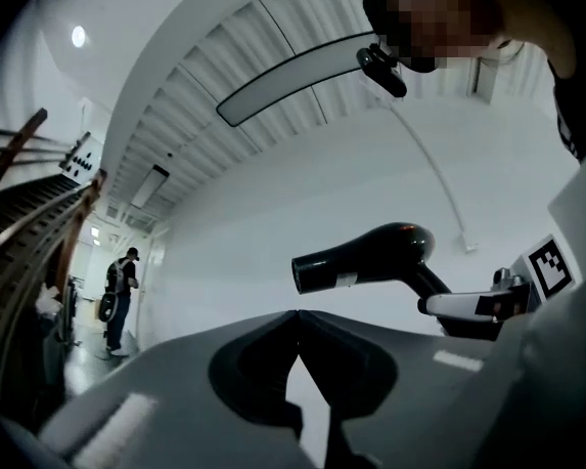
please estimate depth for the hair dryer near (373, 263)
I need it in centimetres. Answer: Close to 16.7 cm.
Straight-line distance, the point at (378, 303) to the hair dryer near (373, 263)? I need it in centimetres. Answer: I'd say 58.4 cm.
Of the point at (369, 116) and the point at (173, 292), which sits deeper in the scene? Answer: The point at (173, 292).
